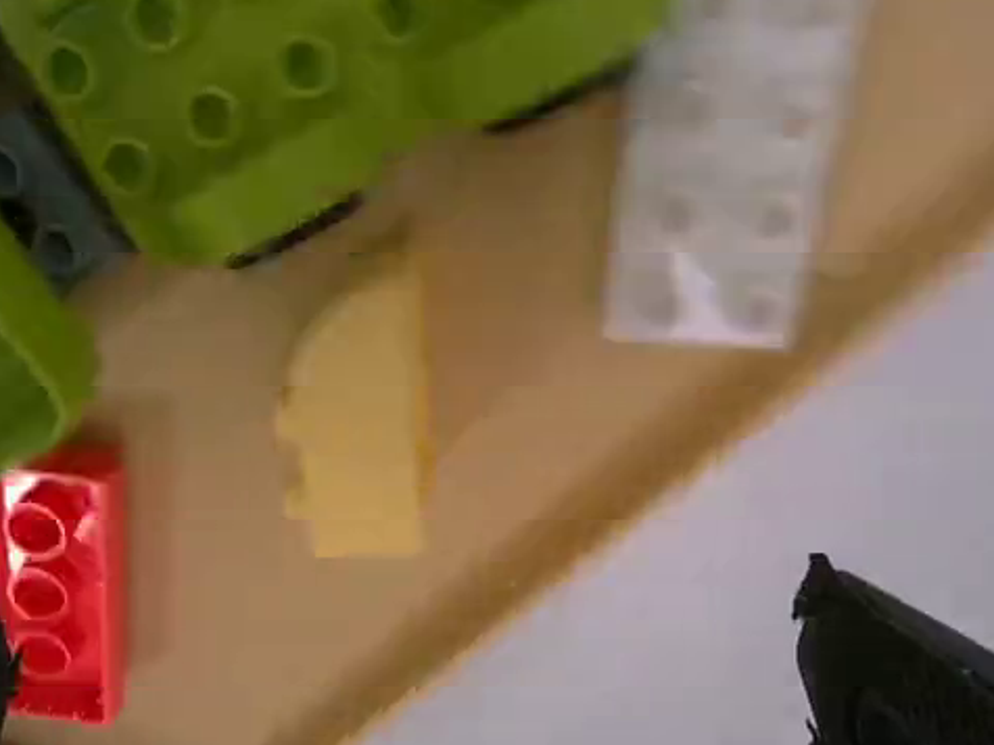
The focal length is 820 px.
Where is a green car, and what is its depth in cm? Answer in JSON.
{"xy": [318, 7], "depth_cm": 12.2}
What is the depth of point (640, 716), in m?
0.192
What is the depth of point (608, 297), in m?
0.150
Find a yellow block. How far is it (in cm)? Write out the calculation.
Location: (364, 412)
Opposite edges: (277, 411), (428, 405)
Apparent size = sqrt((428 - 277)^2 + (411 - 405)^2) = 151 px
True size ≈ 2.6 cm
Depth = focal length * true size / apparent size = 820 * 2.6 / 151 = 14.1 cm
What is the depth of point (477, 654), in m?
0.189
